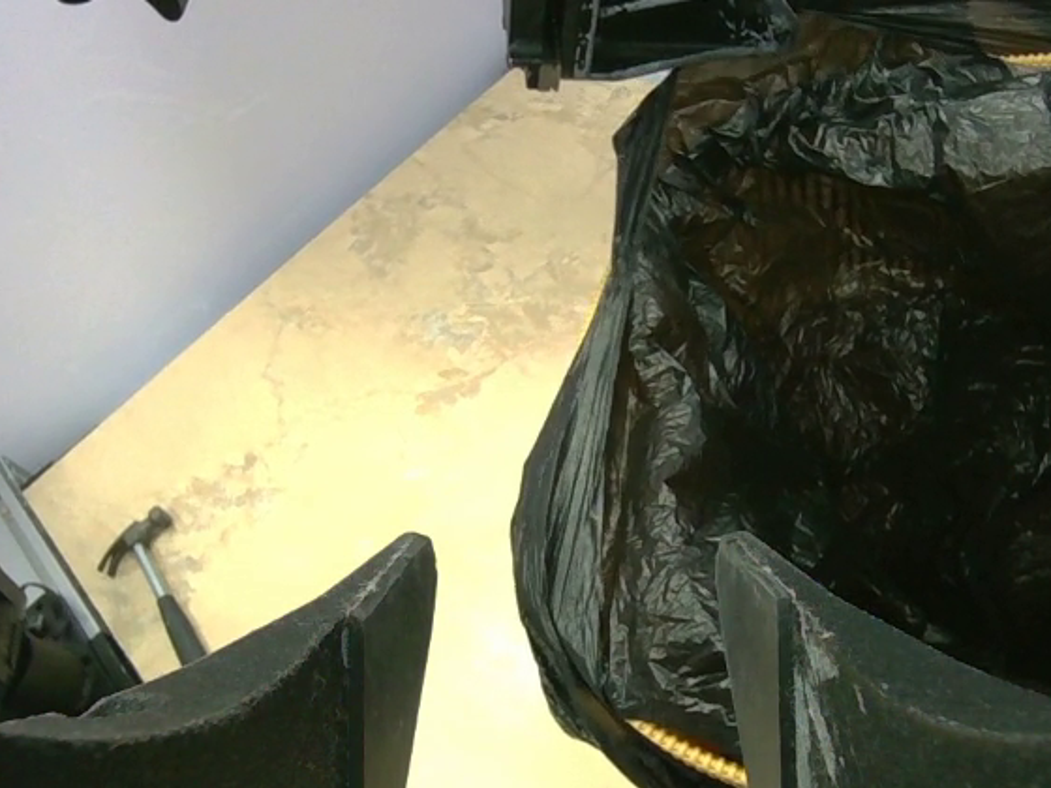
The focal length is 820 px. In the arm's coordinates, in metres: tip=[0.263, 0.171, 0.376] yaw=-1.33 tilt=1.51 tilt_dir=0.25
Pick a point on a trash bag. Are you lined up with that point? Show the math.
Trash bag: at (969, 361)
Going straight down, the gripper lands at: (635, 716)
Offset right in the image ≈ 0.116 m
Offset up in the image ≈ 0.133 m
Image right, in the arm's axes = (cos(yaw), sin(yaw)) = (cos(-1.33), sin(-1.33)) = (0.238, -0.971)
Image up, in the arm's axes = (-sin(yaw), cos(yaw)) = (0.971, 0.238)
Move = offset right × image right + offset up × image up = 0.116 × (0.238, -0.971) + 0.133 × (0.971, 0.238) = (0.157, -0.081) m
Target = tip + move = (0.263, 0.171) + (0.157, -0.081) = (0.420, 0.090) m
Length of the move = √(0.157² + (-0.081)²) = 0.177 m
Lined up (within 0.02 m)? 0.177 ≥ 0.02, so no
